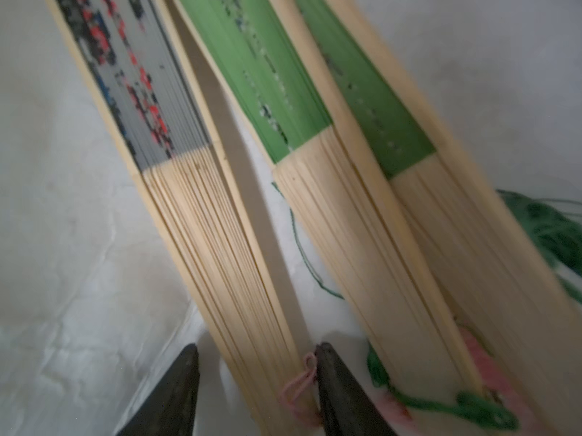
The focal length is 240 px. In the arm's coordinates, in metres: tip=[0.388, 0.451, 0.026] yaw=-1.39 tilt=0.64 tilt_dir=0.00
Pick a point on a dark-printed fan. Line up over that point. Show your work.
Dark-printed fan: at (204, 233)
Going straight down, the gripper lands at: (259, 357)
Offset right in the picture ≈ -0.022 m
Offset up in the picture ≈ 0.043 m
Picture right, in the arm's axes = (cos(yaw), sin(yaw)) = (cos(-1.39), sin(-1.39)) = (0.180, -0.984)
Picture up, in the arm's axes = (-sin(yaw), cos(yaw)) = (0.984, 0.180)
Move = offset right × picture right + offset up × picture up = -0.022 × (0.180, -0.984) + 0.043 × (0.984, 0.180) = (0.038, 0.029) m
Goal = tip + move = (0.388, 0.451) + (0.038, 0.029) = (0.426, 0.480) m
Distance to move = √(0.038² + 0.029²) = 0.048 m
Already lined up (within 0.02 m)? 0.048 ≥ 0.02, so no
